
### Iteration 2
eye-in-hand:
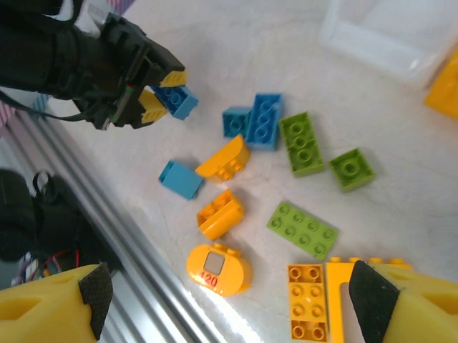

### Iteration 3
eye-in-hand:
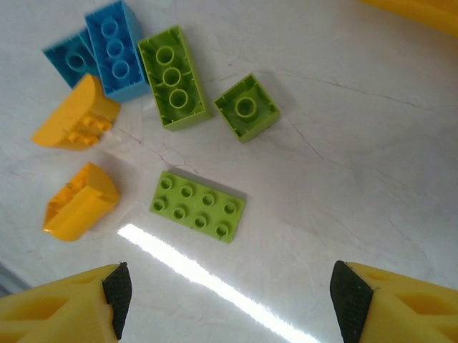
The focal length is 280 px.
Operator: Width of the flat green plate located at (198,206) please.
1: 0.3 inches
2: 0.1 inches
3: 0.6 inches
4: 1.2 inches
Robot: 4: 1.2 inches
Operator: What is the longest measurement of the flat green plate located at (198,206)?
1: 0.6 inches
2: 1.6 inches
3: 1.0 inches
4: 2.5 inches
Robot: 4: 2.5 inches
